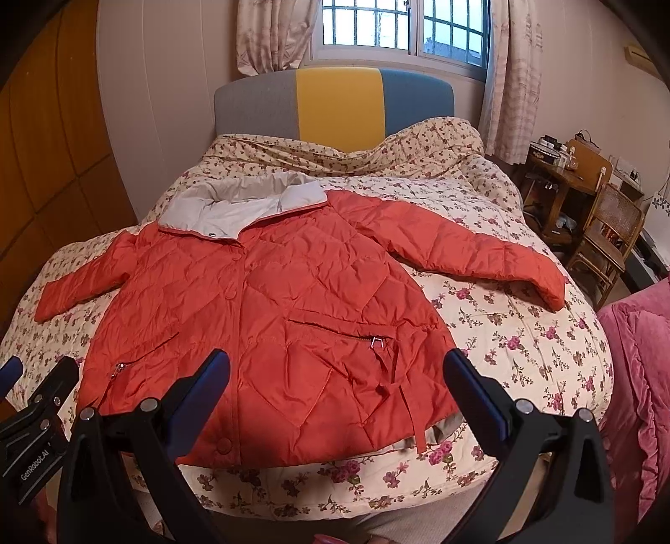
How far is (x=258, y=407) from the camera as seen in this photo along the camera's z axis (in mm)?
224

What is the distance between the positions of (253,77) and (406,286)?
1.140 m

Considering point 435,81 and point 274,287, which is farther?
point 435,81

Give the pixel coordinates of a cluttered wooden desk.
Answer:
(561, 176)

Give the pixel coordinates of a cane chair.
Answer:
(606, 234)

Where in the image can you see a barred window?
(401, 25)

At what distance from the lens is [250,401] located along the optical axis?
22.8 centimetres

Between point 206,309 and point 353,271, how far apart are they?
21.3 centimetres

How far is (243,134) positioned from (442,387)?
115.9 centimetres

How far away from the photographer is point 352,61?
101.1cm

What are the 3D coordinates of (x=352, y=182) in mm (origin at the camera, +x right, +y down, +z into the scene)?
(56, -317, 789)

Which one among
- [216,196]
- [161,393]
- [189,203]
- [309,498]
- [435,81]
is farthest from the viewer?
[435,81]

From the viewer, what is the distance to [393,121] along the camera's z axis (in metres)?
0.977

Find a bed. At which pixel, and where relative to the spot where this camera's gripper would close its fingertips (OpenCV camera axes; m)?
[523, 334], offset (0.288, 0.047, 0.185)

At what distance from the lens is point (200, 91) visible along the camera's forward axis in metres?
0.990

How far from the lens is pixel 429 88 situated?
0.919 m

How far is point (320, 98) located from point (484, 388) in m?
1.169

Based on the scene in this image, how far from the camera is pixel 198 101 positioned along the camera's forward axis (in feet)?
3.391

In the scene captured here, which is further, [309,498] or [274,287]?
[274,287]

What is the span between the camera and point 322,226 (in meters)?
0.454

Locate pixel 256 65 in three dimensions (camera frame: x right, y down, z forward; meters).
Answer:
(-0.385, -1.052, 0.886)
